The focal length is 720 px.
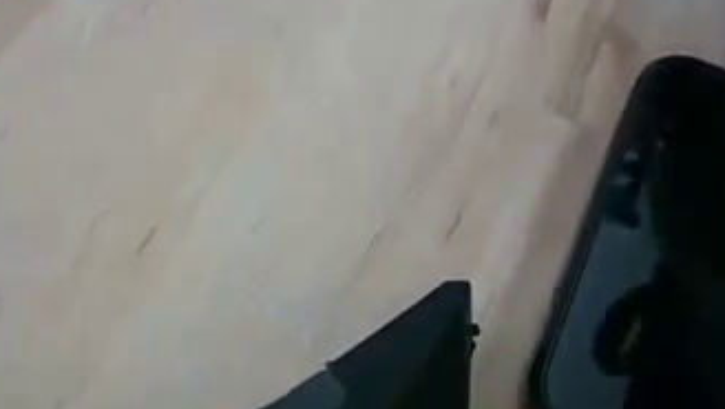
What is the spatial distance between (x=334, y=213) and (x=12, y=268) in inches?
1.78

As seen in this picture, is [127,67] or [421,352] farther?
[127,67]

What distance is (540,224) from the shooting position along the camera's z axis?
10.6 cm

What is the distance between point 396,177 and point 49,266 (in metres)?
0.050

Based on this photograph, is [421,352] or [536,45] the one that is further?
[536,45]

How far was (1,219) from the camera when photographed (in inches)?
4.49

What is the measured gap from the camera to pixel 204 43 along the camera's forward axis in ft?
0.397

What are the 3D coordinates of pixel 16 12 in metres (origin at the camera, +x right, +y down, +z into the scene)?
(-0.055, -0.031, 0.128)

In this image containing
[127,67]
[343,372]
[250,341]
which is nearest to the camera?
[343,372]

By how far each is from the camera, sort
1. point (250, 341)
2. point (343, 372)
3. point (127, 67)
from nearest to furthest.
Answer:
point (343, 372)
point (250, 341)
point (127, 67)

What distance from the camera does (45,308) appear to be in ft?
0.357

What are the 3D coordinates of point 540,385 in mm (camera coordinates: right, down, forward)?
(24, 25, 95)

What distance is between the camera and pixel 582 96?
0.373 ft

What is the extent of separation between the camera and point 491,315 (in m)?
0.101

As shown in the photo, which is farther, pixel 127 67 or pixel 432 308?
pixel 127 67

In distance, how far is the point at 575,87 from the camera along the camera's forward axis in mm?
114

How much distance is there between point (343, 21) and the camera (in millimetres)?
122

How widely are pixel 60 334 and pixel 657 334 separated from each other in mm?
83

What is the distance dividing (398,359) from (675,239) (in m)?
0.049

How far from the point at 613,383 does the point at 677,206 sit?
2.9 centimetres

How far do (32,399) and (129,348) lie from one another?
0.043ft

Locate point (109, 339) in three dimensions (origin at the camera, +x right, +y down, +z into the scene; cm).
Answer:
(-3.4, 1.8, 10.6)

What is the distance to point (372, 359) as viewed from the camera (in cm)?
8.1
